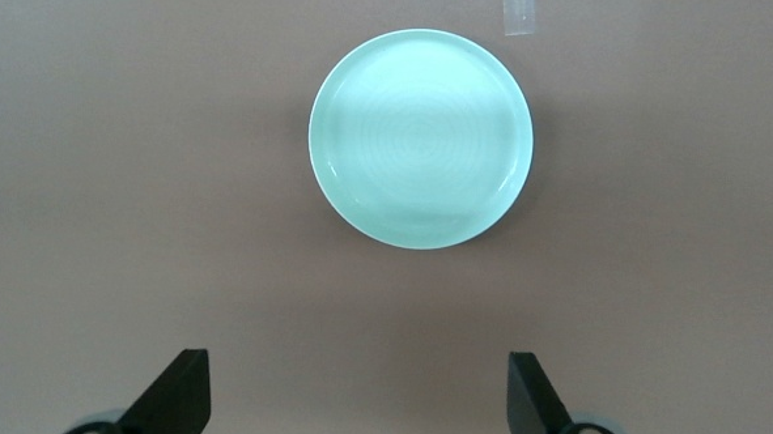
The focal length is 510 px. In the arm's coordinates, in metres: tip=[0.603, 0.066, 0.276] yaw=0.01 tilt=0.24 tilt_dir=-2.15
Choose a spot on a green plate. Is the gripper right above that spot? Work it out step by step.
Green plate: pixel (421, 140)
Going straight down, the gripper lands at: (424, 149)
Error right in the picture ≈ -0.002 m
Error up in the picture ≈ 0.008 m
Picture right, in the arm's axes = (cos(yaw), sin(yaw)) = (cos(0.01), sin(0.01)) = (1.000, 0.010)
Picture up, in the arm's axes = (-sin(yaw), cos(yaw)) = (-0.010, 1.000)
Move = error right × picture right + error up × picture up = -0.002 × (1.000, 0.010) + 0.008 × (-0.010, 1.000) = (-0.002, 0.008) m
Goal = tip + move = (0.603, 0.066) + (-0.002, 0.008) = (0.601, 0.074) m
Distance to move = √((-0.002)² + 0.008²) = 0.008 m
Lined up (within 0.02 m)? 0.008 < 0.02, so yes
